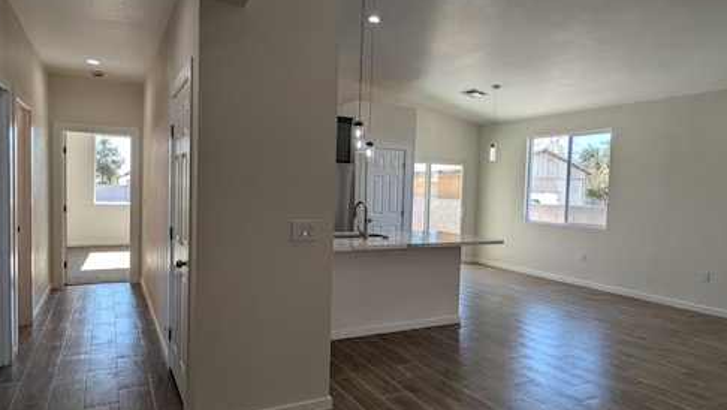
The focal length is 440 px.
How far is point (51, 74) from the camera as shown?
205 inches

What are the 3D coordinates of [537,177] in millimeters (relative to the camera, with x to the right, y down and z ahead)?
(2965, -473, 7839)

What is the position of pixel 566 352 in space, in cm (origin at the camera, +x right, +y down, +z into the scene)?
(179, 131, 408)

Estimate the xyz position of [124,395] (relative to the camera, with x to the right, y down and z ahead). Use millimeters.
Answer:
(-1568, 1251, 2816)

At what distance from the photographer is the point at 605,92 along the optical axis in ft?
20.0

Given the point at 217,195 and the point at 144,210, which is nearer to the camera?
the point at 217,195

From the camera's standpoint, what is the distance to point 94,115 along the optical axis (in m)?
5.48

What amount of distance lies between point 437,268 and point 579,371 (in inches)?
61.0

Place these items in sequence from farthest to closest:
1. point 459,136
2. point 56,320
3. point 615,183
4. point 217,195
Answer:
point 459,136 → point 615,183 → point 56,320 → point 217,195

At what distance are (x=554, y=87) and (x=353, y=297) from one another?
4.08 metres

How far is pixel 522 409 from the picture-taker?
295 cm

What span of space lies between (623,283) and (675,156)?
1.85 metres

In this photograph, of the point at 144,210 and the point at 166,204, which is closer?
the point at 166,204

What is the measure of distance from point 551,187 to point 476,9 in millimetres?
4380

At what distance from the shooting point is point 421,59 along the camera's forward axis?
5504mm

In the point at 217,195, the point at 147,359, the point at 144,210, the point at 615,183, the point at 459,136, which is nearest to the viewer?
the point at 217,195

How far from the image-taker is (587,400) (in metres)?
3.14

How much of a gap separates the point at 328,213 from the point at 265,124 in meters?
0.64

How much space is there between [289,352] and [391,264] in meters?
1.92

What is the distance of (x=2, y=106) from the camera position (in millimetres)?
3045

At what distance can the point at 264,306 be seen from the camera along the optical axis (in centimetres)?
253

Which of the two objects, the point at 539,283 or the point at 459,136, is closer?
the point at 539,283

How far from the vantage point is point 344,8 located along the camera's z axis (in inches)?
169
